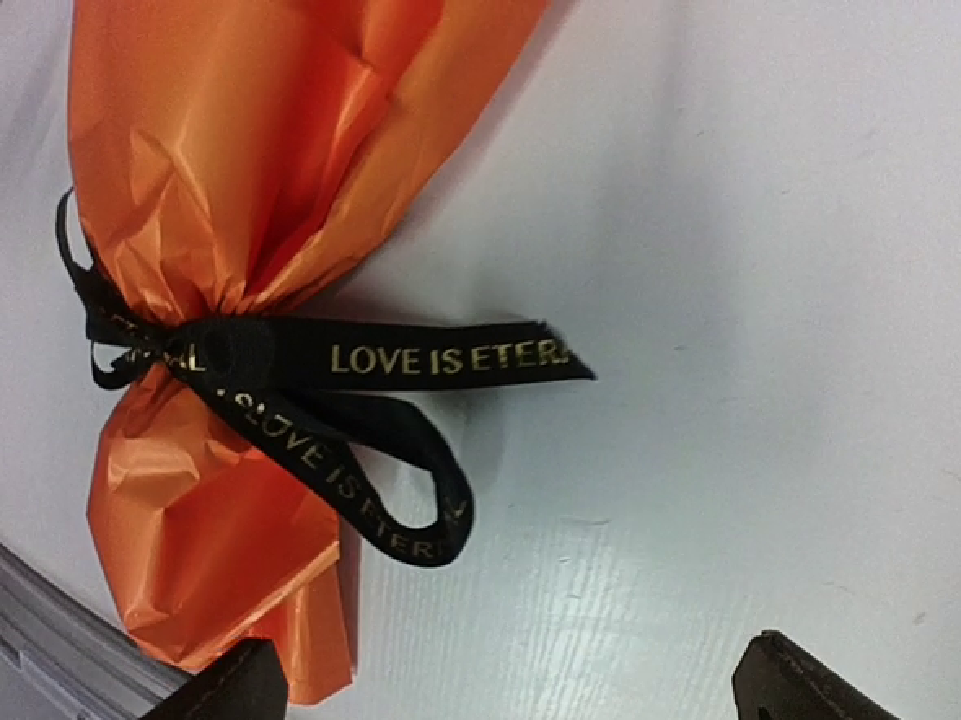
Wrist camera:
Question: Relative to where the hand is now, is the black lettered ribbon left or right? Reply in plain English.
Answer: The side of the gripper that the black lettered ribbon is on is the left.

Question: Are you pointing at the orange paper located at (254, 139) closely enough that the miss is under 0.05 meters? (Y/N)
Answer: N

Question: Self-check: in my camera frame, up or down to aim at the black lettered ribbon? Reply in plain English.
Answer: Pointing the TCP at the black lettered ribbon means moving it in the image up.

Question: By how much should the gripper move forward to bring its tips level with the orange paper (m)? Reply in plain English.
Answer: Measured along the approach axis, the fingertips are short of the orange paper by 0.11 meters.

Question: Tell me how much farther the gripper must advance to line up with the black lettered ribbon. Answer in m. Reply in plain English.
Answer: Counting only the direction the gripper points, the black lettered ribbon is ahead of the jaw tips by 0.10 meters.

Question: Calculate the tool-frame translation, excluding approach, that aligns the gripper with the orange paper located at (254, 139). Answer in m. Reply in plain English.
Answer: To line the gripper up with the orange paper located at (254, 139) in its own frame, it should move 0.08 meters to the left and 0.09 meters up.

